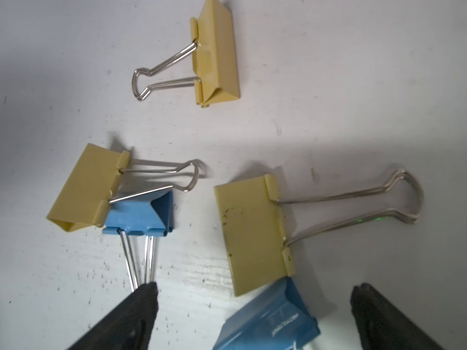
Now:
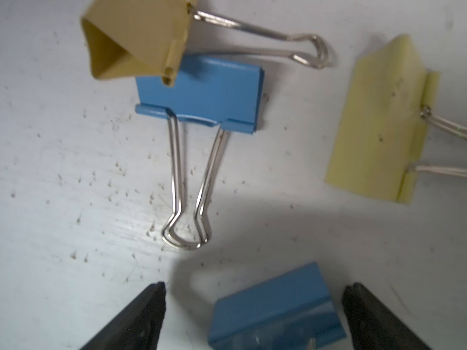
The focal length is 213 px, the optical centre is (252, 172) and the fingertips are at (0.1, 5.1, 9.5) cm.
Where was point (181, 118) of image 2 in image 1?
[127, 231]
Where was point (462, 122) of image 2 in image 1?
[308, 199]
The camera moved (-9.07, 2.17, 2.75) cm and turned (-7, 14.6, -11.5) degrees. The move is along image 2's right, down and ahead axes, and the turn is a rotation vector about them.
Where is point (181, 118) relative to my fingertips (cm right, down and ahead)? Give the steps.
In image 1: (127, 231)
Lens distortion: small
With the camera's turn undone = (127, 231) rotated by (7, -14.6, 11.5) degrees = (34, 177)
Shift in x = 34 − 181 = -147 px
Pixels from centre = 34 − 252 = -218 px
Depth = (focal length × move right − pixels from centre × move ahead) / shift = (213 × (-9.07) − (-218) × 2.75) / (-147) = (-1931.91 − (-599.5)) / (-147) = -1332.41 / (-147) = 9.1 cm
Right of the camera = (x − centre x) × depth / focal length = (181 − 252) × 9.1 / 213 = -3.0 cm
Down from the camera = (y − centre y) × depth / focal length = (118 − 172) × 9.1 / 213 = -2.3 cm
From the fingertips = (right, down, depth) − fingertips = (-3.0, -2.3, 9.1) − (0.1, 5.1, 9.5) = (-3.1, -7.4, -0.4) cm
Would closing now pinch that exact spot? no
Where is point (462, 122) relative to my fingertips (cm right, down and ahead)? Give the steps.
In image 1: (308, 199)
Lens distortion: small
With the camera's turn undone = (308, 199) rotated by (7, -14.6, 11.5) degrees = (249, 177)
Shift in x = 249 − 462 = -213 px
Pixels from centre = 249 − 252 = -3 px
Depth = (focal length × move right − pixels from centre × move ahead) / shift = (213 × (-9.07) − (-3) × 2.75) / (-213) = (-1931.91 − (-8.25)) / (-213) = -1923.66 / (-213) = 9.0 cm
Right of the camera = (x − centre x) × depth / focal length = (462 − 252) × 9.0 / 213 = 8.9 cm
Down from the camera = (y − centre y) × depth / focal length = (122 − 172) × 9.0 / 213 = -2.1 cm
From the fingertips = (right, down, depth) − fingertips = (8.9, -2.1, 9.0) − (0.1, 5.1, 9.5) = (8.8, -7.2, -0.5) cm
Would closing now pinch that exact spot? no
